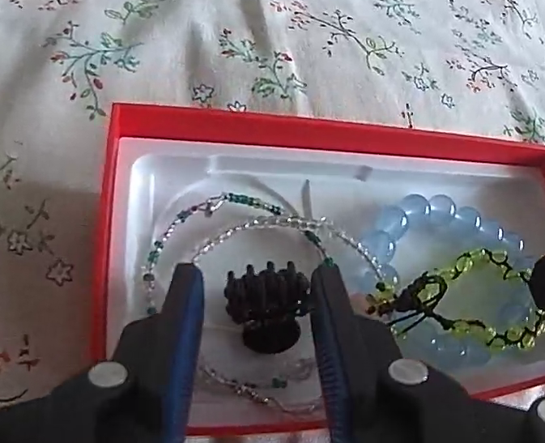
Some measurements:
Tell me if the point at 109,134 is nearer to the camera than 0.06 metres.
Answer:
no
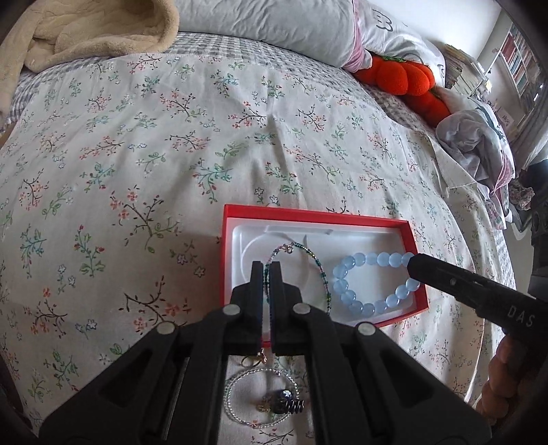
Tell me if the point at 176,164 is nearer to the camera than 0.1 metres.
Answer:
no
